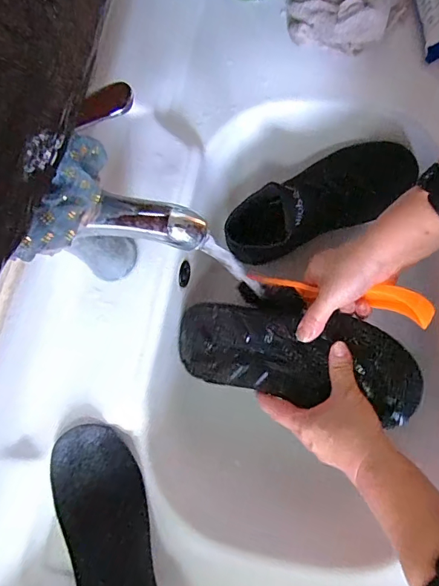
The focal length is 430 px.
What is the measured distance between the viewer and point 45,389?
426mm

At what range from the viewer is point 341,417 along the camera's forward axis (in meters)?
0.356

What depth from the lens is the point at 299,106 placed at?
0.509m

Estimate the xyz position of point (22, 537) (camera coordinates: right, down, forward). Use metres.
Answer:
(-0.160, 0.200, 0.412)

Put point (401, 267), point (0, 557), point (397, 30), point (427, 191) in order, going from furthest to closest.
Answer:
point (397, 30) → point (0, 557) → point (401, 267) → point (427, 191)

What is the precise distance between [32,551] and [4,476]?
0.219ft

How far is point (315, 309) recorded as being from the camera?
38.4cm

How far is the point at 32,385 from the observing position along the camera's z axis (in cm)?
42.2

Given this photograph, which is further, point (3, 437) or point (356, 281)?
point (3, 437)

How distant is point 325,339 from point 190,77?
382 millimetres

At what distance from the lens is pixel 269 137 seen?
0.541 metres

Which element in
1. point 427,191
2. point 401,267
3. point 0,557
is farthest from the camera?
point 0,557

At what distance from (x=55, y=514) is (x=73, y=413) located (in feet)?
0.284

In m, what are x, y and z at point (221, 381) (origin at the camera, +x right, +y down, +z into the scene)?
(0.005, 0.086, 0.451)

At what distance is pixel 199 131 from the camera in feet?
1.709

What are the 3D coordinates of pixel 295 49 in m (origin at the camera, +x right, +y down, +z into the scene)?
(0.099, -0.321, 0.517)

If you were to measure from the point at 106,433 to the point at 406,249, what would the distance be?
31.6 cm

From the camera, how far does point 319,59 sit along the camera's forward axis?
0.505 metres

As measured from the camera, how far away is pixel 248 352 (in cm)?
43.8

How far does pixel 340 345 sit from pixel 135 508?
0.761 ft

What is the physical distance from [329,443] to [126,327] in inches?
9.11

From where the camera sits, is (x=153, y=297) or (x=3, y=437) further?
(x=153, y=297)

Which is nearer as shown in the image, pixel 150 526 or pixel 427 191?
pixel 427 191
